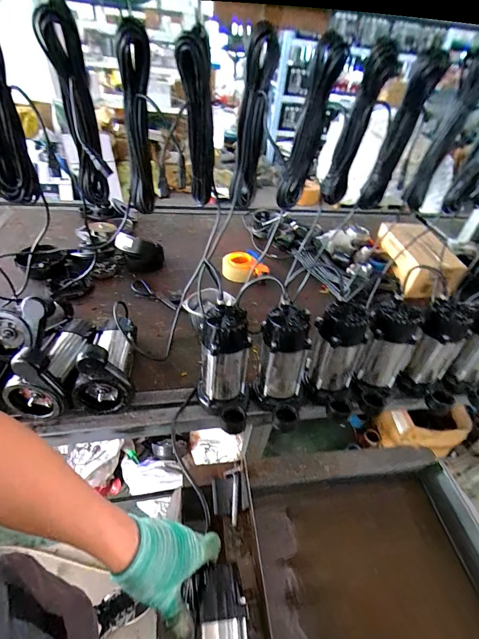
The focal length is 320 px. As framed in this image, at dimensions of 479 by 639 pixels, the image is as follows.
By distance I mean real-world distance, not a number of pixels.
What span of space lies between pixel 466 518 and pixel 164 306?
2.903ft

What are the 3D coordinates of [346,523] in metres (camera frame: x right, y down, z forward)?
(0.316, 0.601, 0.928)

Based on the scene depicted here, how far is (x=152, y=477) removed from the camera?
118.8 cm

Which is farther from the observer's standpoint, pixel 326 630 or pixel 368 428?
pixel 368 428

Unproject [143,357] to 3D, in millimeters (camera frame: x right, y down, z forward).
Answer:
(-232, 93, 764)

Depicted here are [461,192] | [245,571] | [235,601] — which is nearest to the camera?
[235,601]

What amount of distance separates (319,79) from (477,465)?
1.533 m

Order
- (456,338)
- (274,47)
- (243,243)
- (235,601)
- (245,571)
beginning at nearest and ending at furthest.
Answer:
1. (235,601)
2. (245,571)
3. (274,47)
4. (456,338)
5. (243,243)

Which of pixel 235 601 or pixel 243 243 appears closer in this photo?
pixel 235 601

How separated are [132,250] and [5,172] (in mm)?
414

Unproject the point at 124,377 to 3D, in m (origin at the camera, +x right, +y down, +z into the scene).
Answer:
(-0.234, 0.118, 0.640)

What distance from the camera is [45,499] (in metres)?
0.333

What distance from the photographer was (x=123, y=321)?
80.6cm

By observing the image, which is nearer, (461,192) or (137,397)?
(137,397)

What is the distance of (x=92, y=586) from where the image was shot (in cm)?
101.6

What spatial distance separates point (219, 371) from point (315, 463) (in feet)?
0.880

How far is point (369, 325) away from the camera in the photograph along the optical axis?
69.7 centimetres

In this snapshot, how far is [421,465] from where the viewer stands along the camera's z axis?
26.52 inches

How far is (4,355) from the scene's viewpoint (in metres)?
0.672

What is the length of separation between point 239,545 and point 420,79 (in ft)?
3.184

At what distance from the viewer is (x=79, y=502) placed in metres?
0.350

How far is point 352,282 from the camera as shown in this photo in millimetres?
1153

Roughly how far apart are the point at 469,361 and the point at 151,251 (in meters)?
0.966
